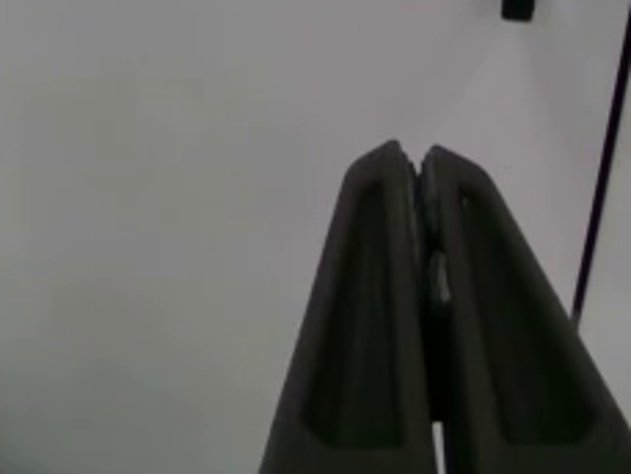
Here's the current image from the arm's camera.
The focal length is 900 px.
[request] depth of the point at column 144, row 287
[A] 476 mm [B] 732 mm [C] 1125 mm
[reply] A
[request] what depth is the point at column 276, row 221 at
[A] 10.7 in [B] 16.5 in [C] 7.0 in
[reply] B
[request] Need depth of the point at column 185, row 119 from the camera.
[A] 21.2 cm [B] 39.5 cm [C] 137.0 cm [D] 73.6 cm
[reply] B
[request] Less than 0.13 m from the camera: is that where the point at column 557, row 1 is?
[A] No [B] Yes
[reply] A
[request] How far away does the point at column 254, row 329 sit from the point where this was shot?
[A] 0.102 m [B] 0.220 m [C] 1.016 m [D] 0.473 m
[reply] D
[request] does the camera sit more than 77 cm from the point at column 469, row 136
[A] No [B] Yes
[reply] A
